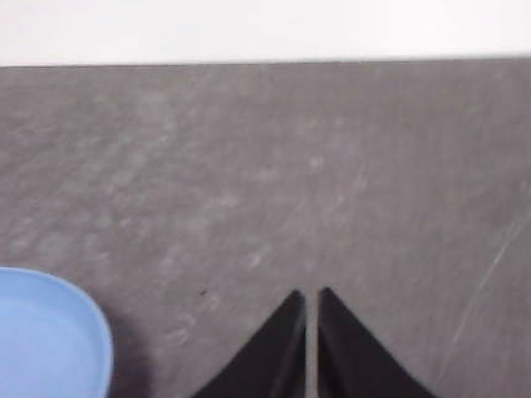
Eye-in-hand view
**Does the blue plate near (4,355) lie left or right of the jaws?**
left

**How much more forward travel do the fingers need to be level with the blue plate?**
13.9cm

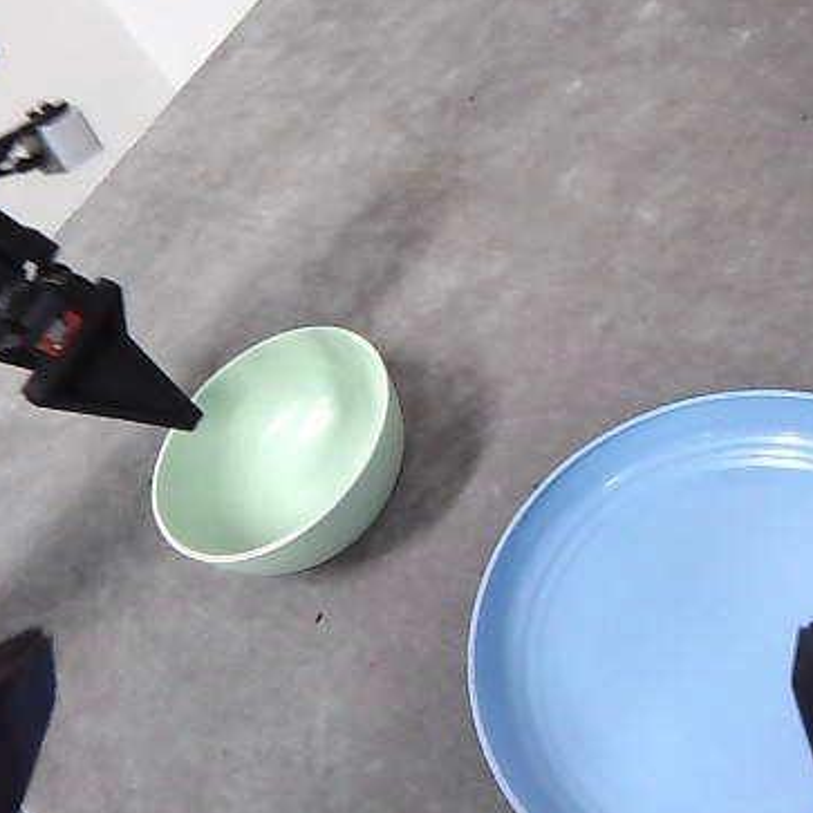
**Does the blue plate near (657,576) lie left or right of the jaws?**
right

**How much more forward travel do the fingers need to be level with the green bowl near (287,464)?**
39.8cm

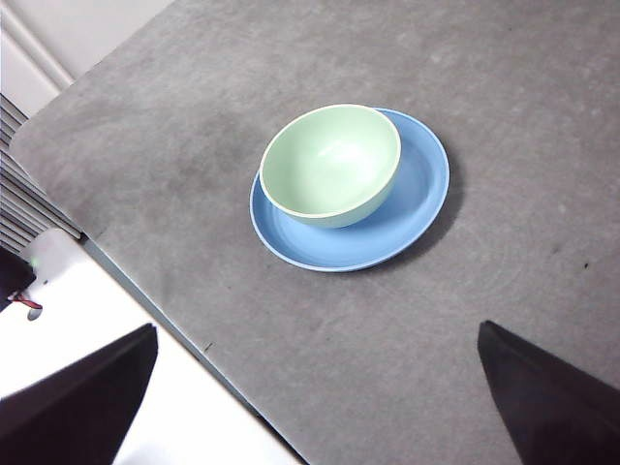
**Does the green bowl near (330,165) lie left or right of the jaws?**
right

**How much more forward travel do the fingers need to be level with the green bowl?**
35.1cm

